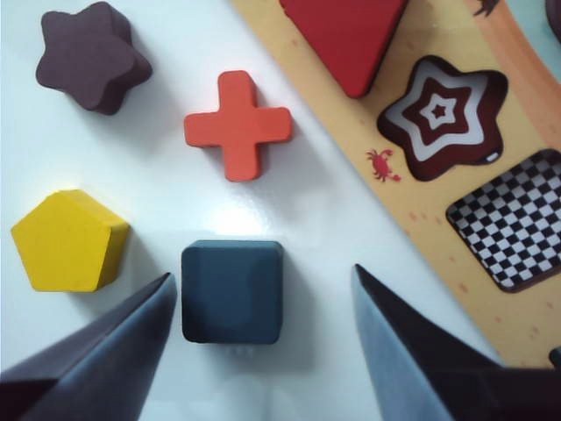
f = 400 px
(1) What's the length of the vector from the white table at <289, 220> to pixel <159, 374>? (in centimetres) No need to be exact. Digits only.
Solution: 8
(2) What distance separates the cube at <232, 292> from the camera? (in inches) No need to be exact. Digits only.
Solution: 5
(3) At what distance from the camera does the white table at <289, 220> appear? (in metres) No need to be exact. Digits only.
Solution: 0.15
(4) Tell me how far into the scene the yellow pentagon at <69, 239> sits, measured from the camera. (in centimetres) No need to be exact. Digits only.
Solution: 14
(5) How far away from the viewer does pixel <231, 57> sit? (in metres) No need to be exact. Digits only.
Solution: 0.14
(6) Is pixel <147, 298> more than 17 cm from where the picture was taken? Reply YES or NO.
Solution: NO
